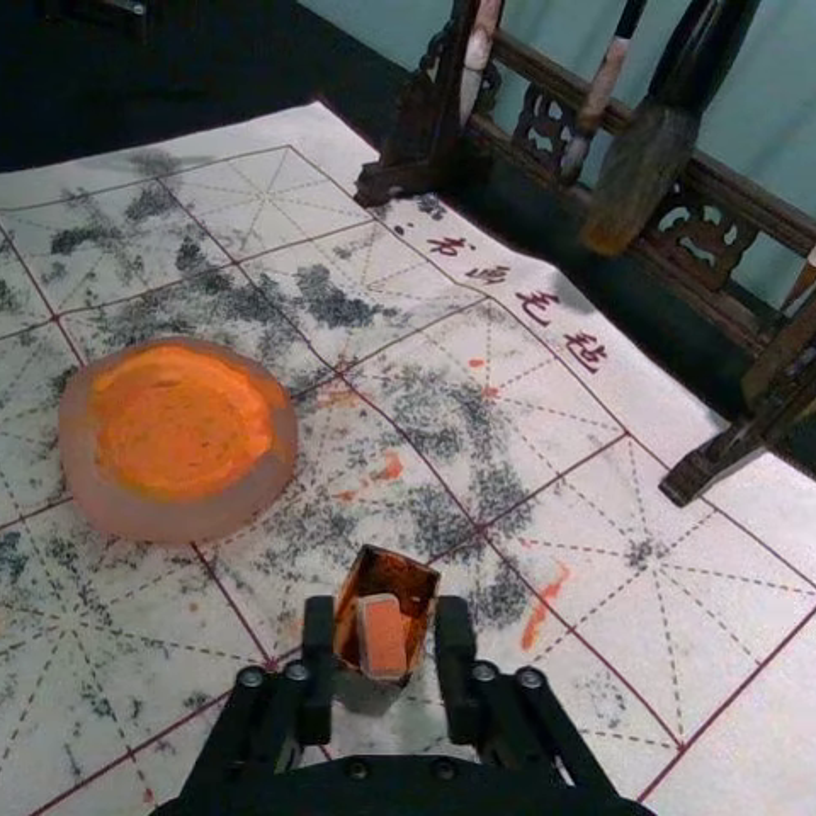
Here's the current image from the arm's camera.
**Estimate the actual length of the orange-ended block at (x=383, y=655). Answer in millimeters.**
20 millimeters

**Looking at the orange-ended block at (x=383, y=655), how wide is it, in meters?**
0.011 meters

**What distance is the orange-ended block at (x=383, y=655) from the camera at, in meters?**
0.161 meters

